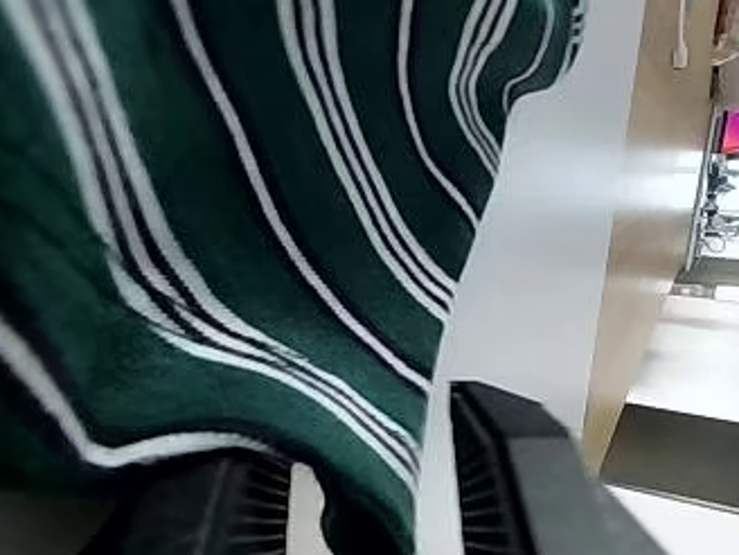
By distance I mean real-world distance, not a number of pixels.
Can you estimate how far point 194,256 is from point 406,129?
It comes to 47 mm.
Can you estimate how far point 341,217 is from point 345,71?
It comes to 19 mm.
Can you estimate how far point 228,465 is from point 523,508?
It comes to 33 mm.
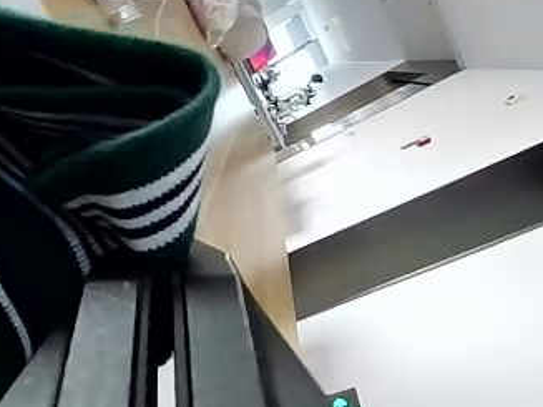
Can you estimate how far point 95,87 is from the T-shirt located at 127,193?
It comes to 17 mm.
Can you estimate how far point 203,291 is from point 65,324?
It comes to 19 mm.
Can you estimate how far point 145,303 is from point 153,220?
It comes to 12 mm.
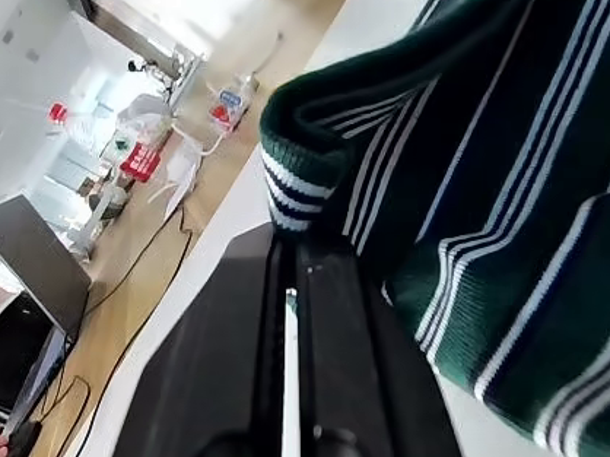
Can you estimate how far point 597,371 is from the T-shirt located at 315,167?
It comes to 67 mm.
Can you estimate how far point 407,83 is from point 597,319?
It comes to 61 mm.
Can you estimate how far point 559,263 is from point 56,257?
It comes to 895 mm.
